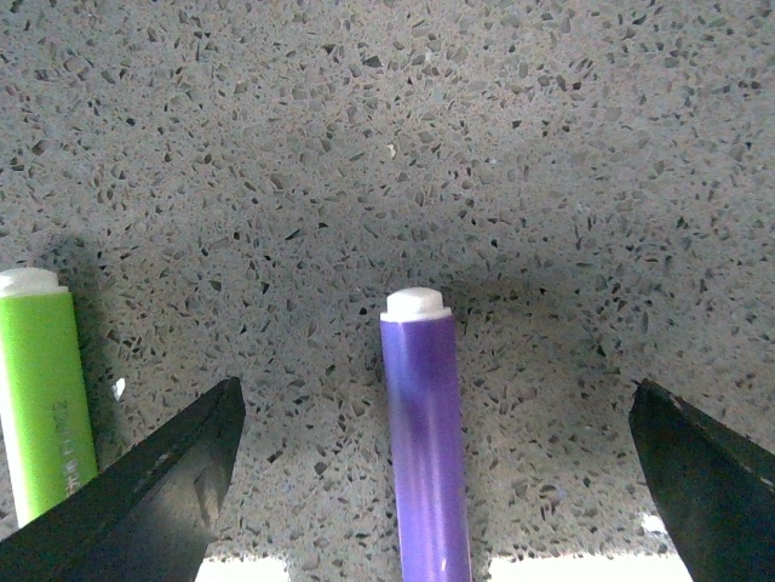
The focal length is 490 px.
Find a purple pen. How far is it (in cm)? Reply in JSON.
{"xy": [418, 326], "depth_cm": 10.0}
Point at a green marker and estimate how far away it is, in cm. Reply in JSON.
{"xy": [44, 412], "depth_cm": 10.4}
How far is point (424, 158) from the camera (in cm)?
11.1
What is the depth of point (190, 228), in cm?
11.2
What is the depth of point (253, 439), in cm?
11.3
